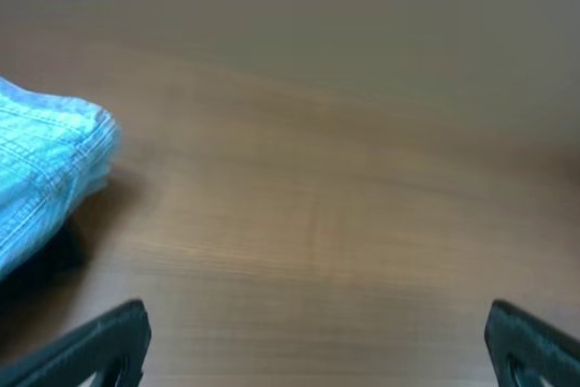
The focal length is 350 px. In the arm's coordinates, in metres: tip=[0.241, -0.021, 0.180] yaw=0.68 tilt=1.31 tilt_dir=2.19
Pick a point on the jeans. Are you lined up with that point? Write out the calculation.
Jeans: at (46, 134)
Going straight down, the gripper lands: below the picture
Error right in the picture: about -0.197 m
Error up in the picture: about 0.186 m
Picture right, in the arm's axes = (cos(yaw), sin(yaw)) = (cos(0.68), sin(0.68)) = (0.778, 0.629)
Picture up, in the arm's axes = (-sin(yaw), cos(yaw)) = (-0.629, 0.778)
Move = error right * picture right + error up * picture up = -0.197 * (0.778, 0.629) + 0.186 * (-0.629, 0.778) = (-0.270, 0.021) m
Target = tip + move = (0.241, -0.021) + (-0.270, 0.021) = (-0.029, 0.000) m
Distance to move = sqrt((-0.270)^2 + 0.021^2) = 0.271 m
Lined up (within 0.02 m)? 0.271 >= 0.02, so no
